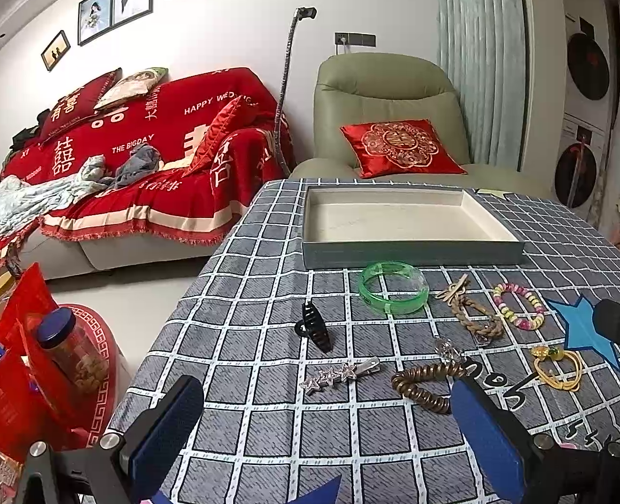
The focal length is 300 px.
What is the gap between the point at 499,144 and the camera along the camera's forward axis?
3.813 feet

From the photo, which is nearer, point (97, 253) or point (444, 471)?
point (444, 471)

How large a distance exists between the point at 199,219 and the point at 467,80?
60.84 inches

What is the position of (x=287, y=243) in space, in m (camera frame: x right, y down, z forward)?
(-0.032, -0.012, 0.414)

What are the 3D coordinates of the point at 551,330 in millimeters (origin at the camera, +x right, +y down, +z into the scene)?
(253, 73, 227)

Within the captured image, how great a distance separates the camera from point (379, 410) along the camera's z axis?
184 millimetres

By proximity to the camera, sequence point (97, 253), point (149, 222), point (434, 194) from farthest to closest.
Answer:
point (97, 253), point (149, 222), point (434, 194)

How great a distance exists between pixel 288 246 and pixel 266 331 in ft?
0.523

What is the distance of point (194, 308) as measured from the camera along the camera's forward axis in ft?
0.960

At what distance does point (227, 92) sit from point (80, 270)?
4.093 ft

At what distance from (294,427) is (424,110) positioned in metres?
1.519

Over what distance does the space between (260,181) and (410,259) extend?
82.8cm

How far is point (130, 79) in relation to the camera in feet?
4.575

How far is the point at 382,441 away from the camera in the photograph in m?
0.163

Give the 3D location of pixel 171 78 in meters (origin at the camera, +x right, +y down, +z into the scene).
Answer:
(-0.937, -1.201, 1.605)

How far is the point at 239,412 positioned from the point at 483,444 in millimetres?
177

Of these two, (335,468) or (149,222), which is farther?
(149,222)

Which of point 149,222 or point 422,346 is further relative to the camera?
point 149,222

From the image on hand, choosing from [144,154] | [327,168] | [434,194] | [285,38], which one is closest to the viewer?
[434,194]

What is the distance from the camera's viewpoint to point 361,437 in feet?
0.548

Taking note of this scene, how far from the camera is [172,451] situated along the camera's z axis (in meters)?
0.071

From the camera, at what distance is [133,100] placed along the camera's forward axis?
143.0 centimetres

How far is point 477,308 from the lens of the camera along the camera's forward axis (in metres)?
0.266
